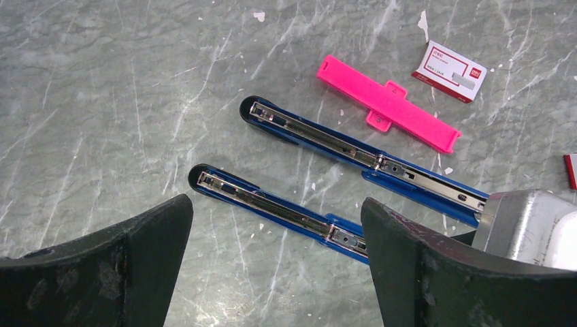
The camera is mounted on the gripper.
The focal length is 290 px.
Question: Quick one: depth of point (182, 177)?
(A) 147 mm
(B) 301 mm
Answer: (B)

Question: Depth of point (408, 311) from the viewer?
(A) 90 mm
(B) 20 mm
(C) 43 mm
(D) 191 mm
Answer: (A)

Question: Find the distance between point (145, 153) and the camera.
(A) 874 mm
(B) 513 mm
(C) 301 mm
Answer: (C)

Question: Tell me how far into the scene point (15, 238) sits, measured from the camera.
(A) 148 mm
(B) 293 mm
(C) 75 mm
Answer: (B)

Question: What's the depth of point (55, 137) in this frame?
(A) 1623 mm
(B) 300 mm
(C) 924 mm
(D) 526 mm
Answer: (B)

